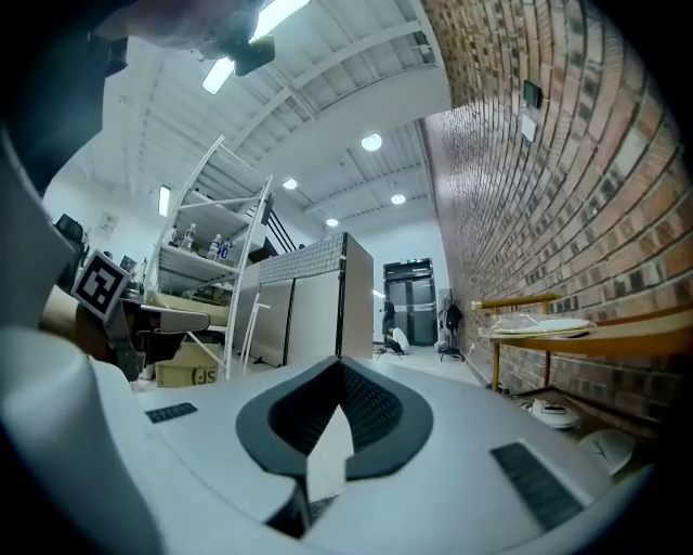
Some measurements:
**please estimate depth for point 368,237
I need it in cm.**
709.8 centimetres, roughly.

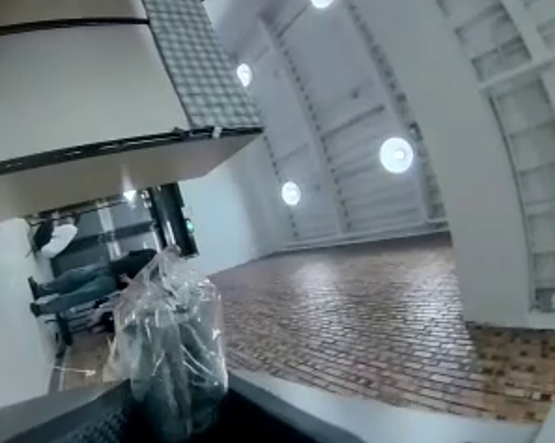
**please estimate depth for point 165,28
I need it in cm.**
147.4 centimetres, roughly.

